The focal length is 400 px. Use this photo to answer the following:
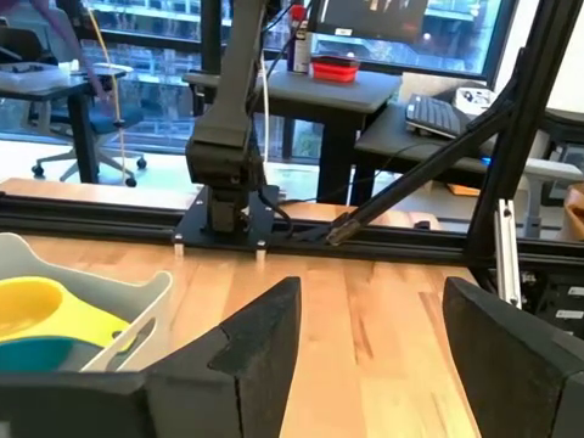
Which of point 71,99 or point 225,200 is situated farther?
point 71,99

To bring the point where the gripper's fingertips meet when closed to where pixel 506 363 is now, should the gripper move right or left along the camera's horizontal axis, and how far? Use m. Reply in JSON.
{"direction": "right", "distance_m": 0.018}

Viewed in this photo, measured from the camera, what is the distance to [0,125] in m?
3.068

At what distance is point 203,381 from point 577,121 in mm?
3143

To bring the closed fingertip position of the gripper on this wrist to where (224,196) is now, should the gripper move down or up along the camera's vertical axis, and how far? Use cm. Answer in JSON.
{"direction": "up", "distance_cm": 4.9}

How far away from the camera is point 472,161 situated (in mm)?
800

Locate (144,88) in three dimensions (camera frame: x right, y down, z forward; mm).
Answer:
(-1082, -969, 3049)

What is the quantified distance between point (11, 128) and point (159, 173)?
118.6 cm

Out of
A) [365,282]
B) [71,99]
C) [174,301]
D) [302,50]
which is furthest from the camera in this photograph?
[71,99]

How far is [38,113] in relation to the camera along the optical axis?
8.105ft

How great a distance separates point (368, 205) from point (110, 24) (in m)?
3.071

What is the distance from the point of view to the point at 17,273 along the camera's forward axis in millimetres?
398

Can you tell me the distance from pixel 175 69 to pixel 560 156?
2.964 metres

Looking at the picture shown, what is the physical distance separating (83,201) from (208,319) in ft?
0.992

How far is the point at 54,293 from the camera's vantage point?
35.9cm

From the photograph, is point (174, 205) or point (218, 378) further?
point (174, 205)

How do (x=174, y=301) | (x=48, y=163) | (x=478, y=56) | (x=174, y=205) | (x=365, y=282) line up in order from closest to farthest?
(x=174, y=301), (x=365, y=282), (x=174, y=205), (x=48, y=163), (x=478, y=56)

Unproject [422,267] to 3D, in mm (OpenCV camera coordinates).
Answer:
(186, 68, 541)

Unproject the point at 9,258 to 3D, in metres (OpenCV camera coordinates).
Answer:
(-0.262, 0.037, 0.394)

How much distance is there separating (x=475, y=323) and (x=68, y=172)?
2867 millimetres

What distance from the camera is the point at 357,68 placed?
108.6 cm

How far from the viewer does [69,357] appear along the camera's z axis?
0.331 metres

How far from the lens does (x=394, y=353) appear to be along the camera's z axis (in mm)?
393

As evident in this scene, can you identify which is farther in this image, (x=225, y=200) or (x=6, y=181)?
(x=6, y=181)

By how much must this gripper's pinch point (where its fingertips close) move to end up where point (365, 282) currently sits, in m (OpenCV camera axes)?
(0.073, 0.062, 0.392)

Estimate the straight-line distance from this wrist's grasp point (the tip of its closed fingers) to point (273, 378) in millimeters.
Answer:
41

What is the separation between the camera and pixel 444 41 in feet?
9.776
